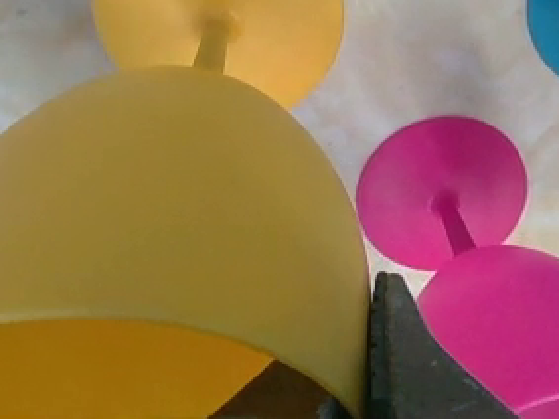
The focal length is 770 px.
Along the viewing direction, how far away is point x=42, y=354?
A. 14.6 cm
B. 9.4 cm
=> A
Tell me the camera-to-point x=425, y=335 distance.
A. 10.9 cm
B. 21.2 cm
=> A
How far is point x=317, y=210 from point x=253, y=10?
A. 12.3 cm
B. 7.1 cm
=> A
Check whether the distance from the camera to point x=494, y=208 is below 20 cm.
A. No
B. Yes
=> A
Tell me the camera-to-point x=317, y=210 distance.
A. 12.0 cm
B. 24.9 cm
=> A
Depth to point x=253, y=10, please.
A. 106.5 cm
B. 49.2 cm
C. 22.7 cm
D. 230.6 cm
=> C
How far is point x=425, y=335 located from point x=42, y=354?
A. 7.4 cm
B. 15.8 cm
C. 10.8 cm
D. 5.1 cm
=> A
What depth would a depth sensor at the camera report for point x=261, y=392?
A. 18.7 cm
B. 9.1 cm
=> B
